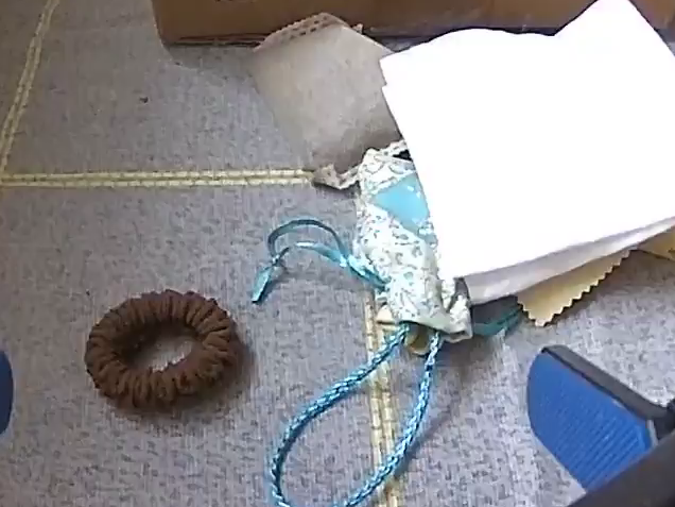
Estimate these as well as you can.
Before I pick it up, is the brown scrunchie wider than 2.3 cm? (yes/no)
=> yes
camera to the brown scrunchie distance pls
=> approx. 24.6 cm
